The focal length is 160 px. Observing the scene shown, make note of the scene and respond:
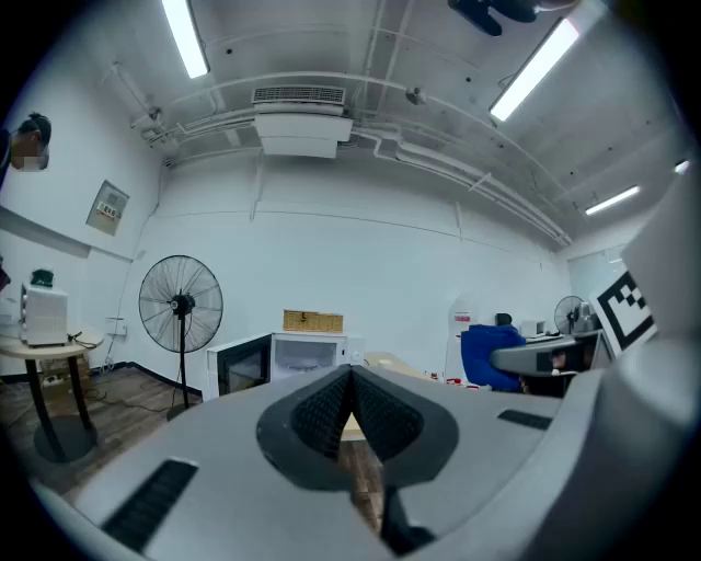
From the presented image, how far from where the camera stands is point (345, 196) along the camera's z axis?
1909mm

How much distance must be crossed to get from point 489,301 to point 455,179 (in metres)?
1.691

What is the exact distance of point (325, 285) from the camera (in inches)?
66.14

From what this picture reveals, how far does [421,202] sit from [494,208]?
63.53 inches

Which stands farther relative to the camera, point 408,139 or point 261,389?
point 408,139

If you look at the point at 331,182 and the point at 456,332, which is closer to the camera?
the point at 456,332

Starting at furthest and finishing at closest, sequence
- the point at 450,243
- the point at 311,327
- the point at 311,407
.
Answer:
the point at 450,243 → the point at 311,327 → the point at 311,407

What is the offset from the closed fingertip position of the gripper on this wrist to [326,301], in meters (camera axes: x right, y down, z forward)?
(-0.231, 0.130, 1.542)

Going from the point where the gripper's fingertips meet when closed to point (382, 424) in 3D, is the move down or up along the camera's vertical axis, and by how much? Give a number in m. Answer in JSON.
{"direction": "down", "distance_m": 0.022}

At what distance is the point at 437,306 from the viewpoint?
5.811 ft

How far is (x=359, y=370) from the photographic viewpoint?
0.326ft

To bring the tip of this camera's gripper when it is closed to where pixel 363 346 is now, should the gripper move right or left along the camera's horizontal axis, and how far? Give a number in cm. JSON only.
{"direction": "right", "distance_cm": 5.8}

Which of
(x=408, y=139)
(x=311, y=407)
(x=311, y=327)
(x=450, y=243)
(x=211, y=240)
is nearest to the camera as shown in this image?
(x=311, y=407)

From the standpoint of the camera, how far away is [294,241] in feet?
5.680

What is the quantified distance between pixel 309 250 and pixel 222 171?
194.8 cm

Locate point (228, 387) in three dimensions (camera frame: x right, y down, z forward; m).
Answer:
(-0.340, 0.293, 0.362)

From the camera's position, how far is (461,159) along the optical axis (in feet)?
4.930

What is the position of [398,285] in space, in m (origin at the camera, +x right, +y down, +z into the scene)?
(0.535, 0.019, 1.765)

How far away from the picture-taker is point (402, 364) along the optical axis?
3.746 ft

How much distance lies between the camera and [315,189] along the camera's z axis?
188.9 cm

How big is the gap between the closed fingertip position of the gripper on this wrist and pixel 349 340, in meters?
0.666

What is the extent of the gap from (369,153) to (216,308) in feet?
8.683

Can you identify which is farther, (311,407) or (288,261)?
(288,261)

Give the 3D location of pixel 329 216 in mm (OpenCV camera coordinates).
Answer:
(-230, -780, 1832)

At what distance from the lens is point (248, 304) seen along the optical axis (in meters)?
1.562

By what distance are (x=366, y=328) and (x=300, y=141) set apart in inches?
88.42

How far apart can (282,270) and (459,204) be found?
265.3cm
